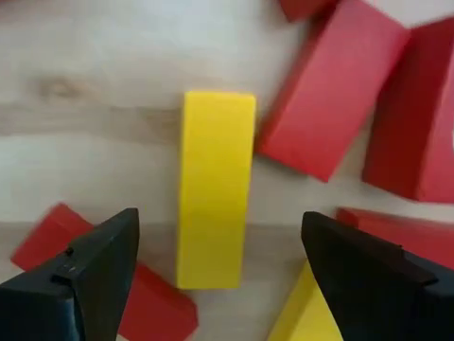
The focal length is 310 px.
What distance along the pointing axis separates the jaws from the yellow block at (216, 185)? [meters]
0.006 meters
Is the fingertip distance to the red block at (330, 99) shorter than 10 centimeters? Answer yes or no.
Yes
